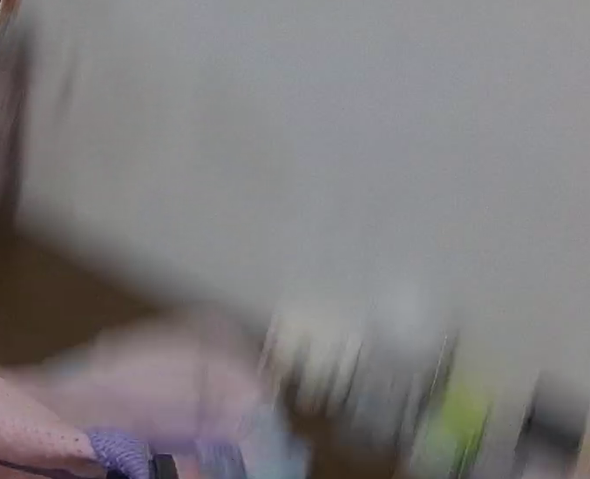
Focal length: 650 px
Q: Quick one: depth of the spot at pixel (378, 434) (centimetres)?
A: 58.8cm
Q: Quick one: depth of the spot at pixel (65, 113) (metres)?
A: 0.810m
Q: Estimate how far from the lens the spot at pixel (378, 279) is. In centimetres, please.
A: 62.6cm
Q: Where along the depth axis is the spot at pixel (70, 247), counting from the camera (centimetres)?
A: 83.2cm
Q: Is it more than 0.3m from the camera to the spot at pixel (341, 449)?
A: yes
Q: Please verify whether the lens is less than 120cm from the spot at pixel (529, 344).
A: yes
